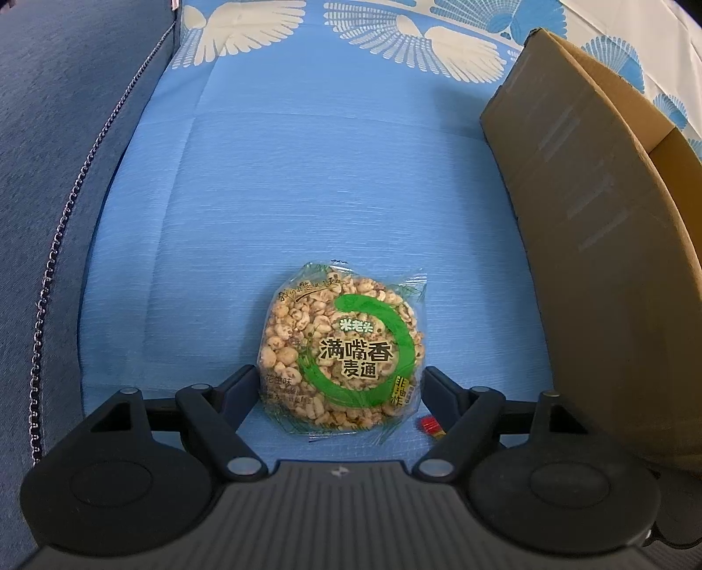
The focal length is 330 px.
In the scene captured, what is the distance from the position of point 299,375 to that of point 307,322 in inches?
0.94

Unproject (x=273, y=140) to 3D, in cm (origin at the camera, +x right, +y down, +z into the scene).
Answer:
(-5.4, -11.9, 23.0)

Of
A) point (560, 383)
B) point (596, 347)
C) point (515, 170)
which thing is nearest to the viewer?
point (596, 347)

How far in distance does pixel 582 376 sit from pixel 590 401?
1.7 cm

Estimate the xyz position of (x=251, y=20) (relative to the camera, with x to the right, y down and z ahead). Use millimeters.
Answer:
(-119, -356, 302)

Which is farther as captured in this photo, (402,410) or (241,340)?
(241,340)

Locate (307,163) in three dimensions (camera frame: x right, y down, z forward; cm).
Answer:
(-2.5, -9.5, 22.6)

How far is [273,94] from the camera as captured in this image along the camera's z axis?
25.4cm

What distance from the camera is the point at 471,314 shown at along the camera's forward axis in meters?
0.200

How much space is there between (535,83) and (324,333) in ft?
0.838

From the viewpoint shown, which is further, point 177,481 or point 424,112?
point 424,112

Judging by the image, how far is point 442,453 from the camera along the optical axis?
0.211ft

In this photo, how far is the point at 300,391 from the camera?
130mm

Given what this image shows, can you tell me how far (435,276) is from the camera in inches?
8.16

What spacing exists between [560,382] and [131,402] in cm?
23.9

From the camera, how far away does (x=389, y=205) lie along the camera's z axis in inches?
8.78

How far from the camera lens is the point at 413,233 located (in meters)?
0.217

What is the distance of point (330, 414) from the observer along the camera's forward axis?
128mm

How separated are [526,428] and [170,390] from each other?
16.6cm

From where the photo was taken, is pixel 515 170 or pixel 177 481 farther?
pixel 515 170

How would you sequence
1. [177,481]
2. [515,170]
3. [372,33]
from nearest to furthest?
[177,481], [515,170], [372,33]

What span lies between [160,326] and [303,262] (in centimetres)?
9.4

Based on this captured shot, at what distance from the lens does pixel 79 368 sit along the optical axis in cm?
15.0
